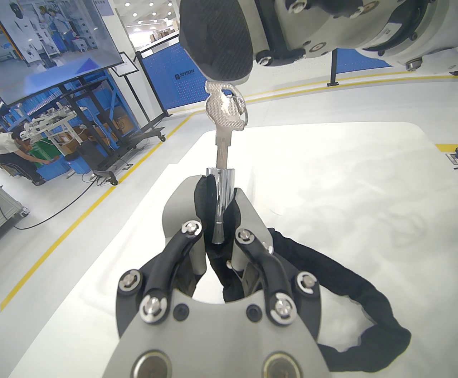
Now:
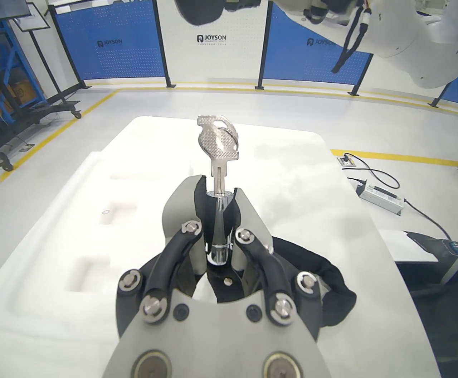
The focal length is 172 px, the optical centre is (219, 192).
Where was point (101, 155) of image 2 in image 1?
[175, 166]
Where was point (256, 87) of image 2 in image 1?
[328, 84]
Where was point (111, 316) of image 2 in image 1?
hidden
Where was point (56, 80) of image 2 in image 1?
[146, 112]
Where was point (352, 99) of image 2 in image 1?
[456, 80]
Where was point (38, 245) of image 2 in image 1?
[126, 237]
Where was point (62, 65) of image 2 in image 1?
[150, 99]
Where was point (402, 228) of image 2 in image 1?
out of view
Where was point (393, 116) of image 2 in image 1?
out of view
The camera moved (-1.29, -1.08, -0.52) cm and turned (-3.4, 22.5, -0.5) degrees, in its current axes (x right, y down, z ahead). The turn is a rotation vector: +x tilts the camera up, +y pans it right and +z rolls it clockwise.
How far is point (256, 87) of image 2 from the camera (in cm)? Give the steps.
In image 1: (328, 84)
Lens distortion: too large to triangulate
Estimated depth ≈ 267.1 cm
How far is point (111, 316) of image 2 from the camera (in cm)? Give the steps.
In image 1: hidden, so can't triangulate
Estimated depth ≈ 16.9 cm
